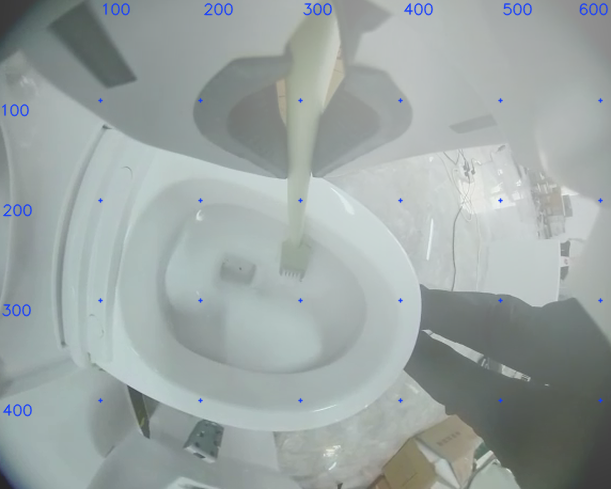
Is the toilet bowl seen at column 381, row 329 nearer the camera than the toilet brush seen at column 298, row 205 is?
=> no
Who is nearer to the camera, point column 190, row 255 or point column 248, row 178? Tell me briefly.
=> point column 248, row 178
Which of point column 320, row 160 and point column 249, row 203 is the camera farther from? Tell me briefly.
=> Point column 249, row 203 is further away.
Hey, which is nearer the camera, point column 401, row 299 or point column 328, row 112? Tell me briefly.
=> That's point column 328, row 112.
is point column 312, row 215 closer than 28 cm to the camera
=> yes
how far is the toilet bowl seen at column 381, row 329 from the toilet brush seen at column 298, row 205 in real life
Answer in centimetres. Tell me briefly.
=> Around 20.8 cm.
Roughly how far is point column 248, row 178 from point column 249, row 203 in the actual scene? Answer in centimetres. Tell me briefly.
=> It comes to 4.7 cm.
